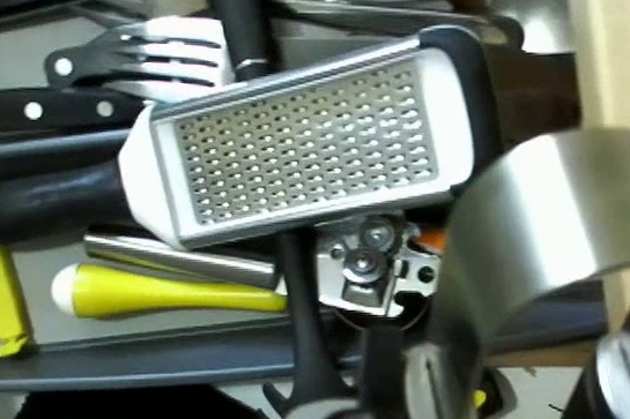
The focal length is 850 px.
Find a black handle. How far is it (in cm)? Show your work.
Position in the image: (57, 203)
Edge pixels: (33, 176), (44, 235)
Span in pixels = sqrt((44 - 33)**2 + (235 - 176)**2) = 60 px
Actual span ~ 2.8 cm
Depth = focal length * actual span / span in pixels = 850 * 2.8 / 60 = 39.7 cm
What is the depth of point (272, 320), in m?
0.42
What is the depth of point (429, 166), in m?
0.35
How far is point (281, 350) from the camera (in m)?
0.40
